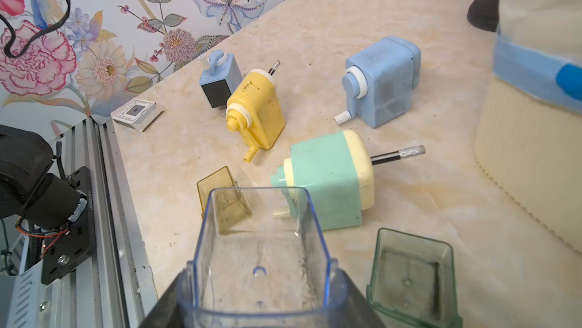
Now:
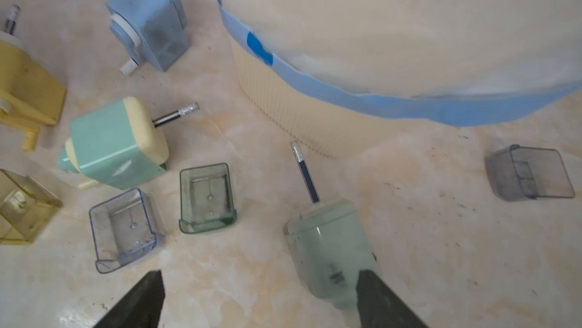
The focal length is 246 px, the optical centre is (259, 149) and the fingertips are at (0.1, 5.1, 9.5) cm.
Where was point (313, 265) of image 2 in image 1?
out of view
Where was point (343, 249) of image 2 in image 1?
out of view
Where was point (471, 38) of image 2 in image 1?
out of view
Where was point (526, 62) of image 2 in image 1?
out of view
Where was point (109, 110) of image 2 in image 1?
[329, 138]
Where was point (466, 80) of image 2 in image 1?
out of view
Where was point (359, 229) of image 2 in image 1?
out of view
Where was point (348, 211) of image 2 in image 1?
out of view
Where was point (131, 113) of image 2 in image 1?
[351, 143]
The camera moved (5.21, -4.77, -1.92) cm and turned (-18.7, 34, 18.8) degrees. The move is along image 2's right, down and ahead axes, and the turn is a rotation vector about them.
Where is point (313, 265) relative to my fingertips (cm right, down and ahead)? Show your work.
Same point in image 1: out of view, so can't triangulate
Estimated depth: about 18.5 cm
Right of the camera: about 4.1 cm
Down from the camera: about 8.1 cm
From the fingertips = (right, down, depth) - fingertips = (4.1, 8.1, 18.5) - (0.1, 5.1, 9.5) = (4.0, 3.0, 9.0) cm
Would the fingertips close on that exact spot? no
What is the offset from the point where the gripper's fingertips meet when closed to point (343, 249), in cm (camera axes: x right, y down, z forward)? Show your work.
Same point in image 1: out of view, so can't triangulate
Estimated depth: about 18.2 cm
Right of the camera: about 6.2 cm
Down from the camera: about 6.9 cm
From the fingertips = (right, down, depth) - fingertips = (6.2, 6.9, 18.2) - (0.1, 5.1, 9.5) = (6.1, 1.8, 8.7) cm
Would the fingertips close on that exact spot? no
